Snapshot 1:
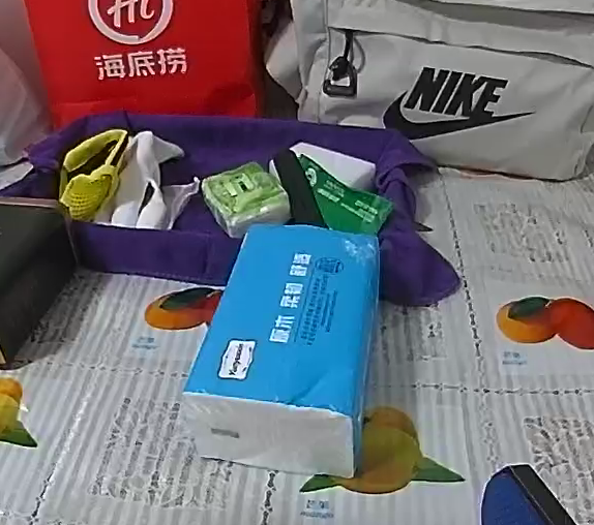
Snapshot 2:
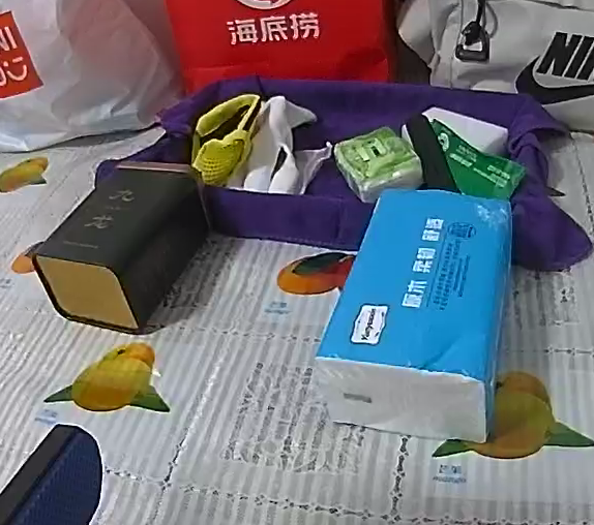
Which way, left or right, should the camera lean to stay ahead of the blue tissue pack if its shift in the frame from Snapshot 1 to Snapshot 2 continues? Right
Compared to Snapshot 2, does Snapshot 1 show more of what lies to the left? No
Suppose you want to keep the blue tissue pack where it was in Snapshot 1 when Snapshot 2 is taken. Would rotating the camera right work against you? No
